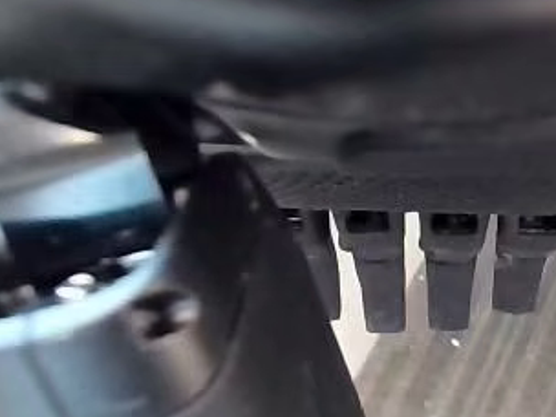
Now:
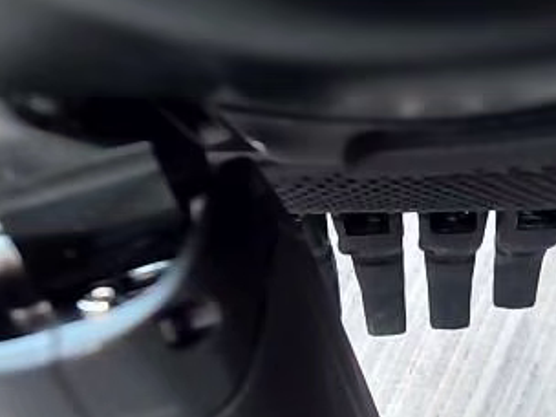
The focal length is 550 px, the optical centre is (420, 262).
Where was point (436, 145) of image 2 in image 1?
on the gripper
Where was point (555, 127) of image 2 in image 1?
on the gripper
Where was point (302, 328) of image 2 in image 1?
on the gripper
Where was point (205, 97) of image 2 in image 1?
on the gripper
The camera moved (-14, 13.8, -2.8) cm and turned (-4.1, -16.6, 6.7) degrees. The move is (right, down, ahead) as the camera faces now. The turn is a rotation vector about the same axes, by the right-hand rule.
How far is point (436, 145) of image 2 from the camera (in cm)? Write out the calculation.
Match in image 1: it moves with the camera, so can't triangulate
Depth by eye: about 6.6 cm
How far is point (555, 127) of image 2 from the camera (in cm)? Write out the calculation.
Match in image 1: it moves with the camera, so can't triangulate
Depth by eye: about 6.5 cm
